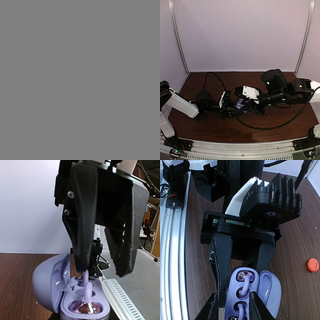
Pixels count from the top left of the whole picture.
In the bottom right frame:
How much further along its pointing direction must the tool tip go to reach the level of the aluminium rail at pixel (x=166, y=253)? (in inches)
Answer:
8.5 inches
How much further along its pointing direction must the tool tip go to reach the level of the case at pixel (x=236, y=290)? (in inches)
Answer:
0.5 inches
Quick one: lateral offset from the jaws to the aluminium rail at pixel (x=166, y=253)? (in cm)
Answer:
19.3 centimeters to the left
